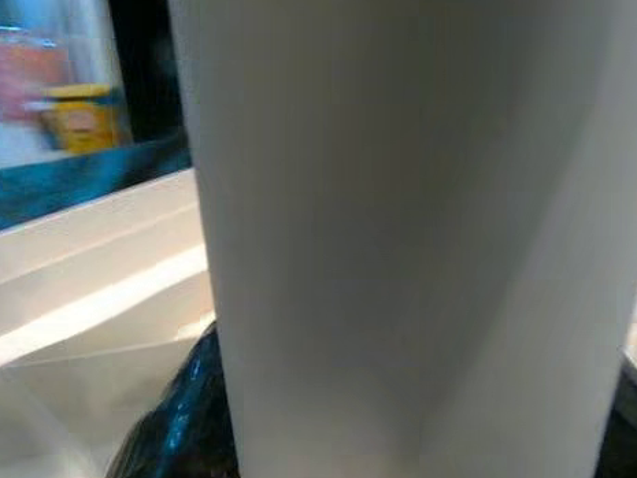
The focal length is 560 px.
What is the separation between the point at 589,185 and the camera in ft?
0.156

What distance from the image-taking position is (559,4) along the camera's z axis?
0.041m

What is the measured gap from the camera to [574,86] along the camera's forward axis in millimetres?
44

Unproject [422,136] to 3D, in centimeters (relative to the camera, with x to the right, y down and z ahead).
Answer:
(0.9, -0.8, 4.5)

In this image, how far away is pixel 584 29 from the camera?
42 mm

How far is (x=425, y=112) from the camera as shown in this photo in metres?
0.044

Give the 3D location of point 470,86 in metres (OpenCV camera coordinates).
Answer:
(0.012, -0.012, 0.043)

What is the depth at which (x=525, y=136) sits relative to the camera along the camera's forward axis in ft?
0.146

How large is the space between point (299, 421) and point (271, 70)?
32 mm

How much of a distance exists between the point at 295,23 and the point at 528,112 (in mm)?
20

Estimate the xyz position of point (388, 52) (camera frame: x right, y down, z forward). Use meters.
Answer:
(0.005, -0.014, 0.043)

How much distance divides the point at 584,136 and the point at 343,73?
21mm

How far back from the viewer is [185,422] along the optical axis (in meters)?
0.058

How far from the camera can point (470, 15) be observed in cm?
4.1

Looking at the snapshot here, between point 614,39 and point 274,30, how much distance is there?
27 millimetres

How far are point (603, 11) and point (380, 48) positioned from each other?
1.7cm

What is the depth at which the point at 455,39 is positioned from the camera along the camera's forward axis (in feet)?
0.137
